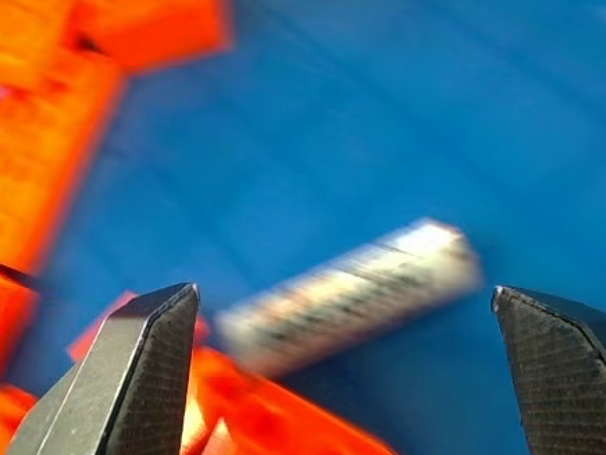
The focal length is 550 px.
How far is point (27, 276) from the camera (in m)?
0.164
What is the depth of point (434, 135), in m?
0.135
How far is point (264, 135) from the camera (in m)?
0.154
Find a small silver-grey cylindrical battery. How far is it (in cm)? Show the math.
Pixel: (420, 266)
Endpoints: (230, 352), (468, 245)
Size in pixels = √((468 − 230)² + (352 − 245)²) = 261 px
Physical size ≈ 5.8 cm
Depth = focal length × physical size ÷ size in pixels = 550 × 5.8 ÷ 261 = 12.2 cm
